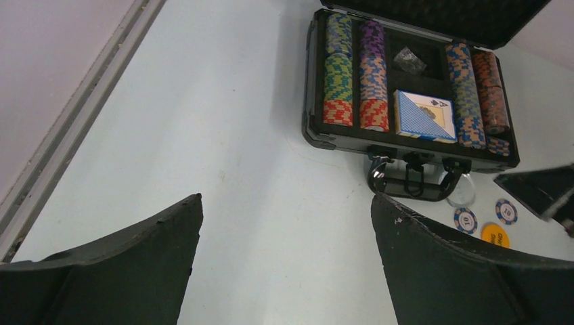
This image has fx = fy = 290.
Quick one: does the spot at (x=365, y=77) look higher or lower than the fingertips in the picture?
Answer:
Higher.
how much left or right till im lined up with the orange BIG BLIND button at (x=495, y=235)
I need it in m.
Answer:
0.32 m right.
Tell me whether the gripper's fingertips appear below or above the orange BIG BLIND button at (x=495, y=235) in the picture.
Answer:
Above.
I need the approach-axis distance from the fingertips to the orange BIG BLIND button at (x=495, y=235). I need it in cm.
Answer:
12 cm.
